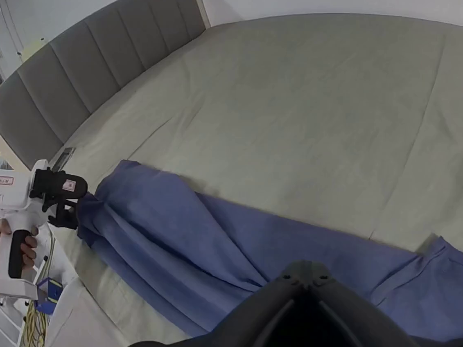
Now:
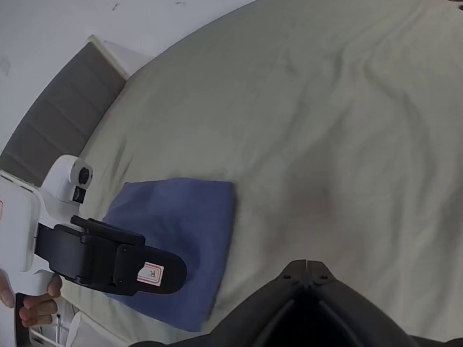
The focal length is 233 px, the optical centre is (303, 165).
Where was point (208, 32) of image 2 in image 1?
[321, 24]
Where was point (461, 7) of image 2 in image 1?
out of view
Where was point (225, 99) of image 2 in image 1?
[365, 125]
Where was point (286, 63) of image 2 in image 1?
[437, 118]
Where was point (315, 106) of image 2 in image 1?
out of view
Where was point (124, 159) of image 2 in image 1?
[197, 124]
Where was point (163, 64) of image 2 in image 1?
[260, 33]
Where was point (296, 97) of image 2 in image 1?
[454, 171]
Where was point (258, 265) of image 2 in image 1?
out of view
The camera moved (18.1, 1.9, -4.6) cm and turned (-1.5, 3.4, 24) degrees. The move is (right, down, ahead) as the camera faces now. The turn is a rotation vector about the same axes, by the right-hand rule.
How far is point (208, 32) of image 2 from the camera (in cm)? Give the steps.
In image 1: (321, 24)
Lens distortion: too large to triangulate
Depth by eye ≈ 79.0 cm
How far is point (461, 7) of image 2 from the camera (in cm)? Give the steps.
In image 1: out of view, so can't triangulate
Depth by eye ≈ 34.7 cm
